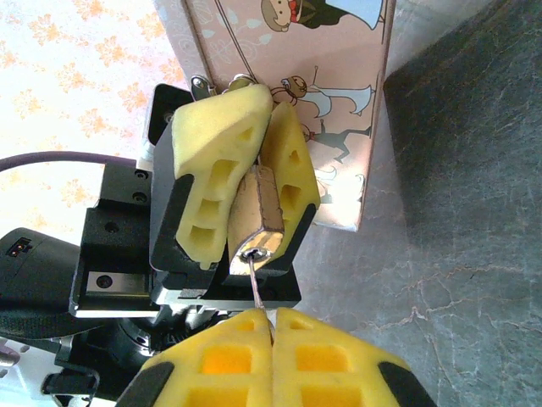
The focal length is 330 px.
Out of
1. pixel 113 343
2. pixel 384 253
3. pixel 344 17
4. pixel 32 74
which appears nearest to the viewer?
pixel 344 17

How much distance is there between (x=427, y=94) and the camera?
231mm

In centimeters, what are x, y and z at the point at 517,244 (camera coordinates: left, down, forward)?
(-9.8, 1.8, 13.2)

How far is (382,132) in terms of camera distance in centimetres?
28.8

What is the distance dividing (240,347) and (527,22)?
19.4cm

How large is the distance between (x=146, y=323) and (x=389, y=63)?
11.74 inches

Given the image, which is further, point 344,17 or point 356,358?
point 344,17

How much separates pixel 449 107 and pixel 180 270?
0.597 feet

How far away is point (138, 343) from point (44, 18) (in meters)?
0.698

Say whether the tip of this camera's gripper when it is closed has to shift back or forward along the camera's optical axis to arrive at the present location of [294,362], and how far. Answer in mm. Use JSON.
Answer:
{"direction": "back", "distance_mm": 28}

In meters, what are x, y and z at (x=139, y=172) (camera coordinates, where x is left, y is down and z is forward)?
(0.066, -0.014, 0.162)

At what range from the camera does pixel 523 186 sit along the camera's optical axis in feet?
0.446

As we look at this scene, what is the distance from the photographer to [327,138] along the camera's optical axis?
148 millimetres

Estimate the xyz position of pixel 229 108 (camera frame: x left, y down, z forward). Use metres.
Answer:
(0.015, -0.030, 0.108)

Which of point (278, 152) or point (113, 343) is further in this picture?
point (113, 343)

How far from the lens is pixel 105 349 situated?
0.700 feet

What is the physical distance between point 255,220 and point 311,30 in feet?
0.218

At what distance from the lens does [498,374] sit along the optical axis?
0.411 feet

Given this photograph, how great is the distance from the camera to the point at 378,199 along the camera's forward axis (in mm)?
264

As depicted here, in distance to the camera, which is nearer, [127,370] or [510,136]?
[510,136]

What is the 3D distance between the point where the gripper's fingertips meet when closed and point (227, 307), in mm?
61

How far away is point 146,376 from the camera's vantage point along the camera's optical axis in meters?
0.060

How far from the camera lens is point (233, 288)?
0.143 metres

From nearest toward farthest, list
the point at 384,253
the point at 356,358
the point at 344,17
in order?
the point at 356,358 → the point at 344,17 → the point at 384,253

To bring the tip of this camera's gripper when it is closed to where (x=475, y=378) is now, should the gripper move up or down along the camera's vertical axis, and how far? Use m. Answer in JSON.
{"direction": "down", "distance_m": 0.038}

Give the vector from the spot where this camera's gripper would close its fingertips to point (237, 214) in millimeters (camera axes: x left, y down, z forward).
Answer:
(13, -30, 18)
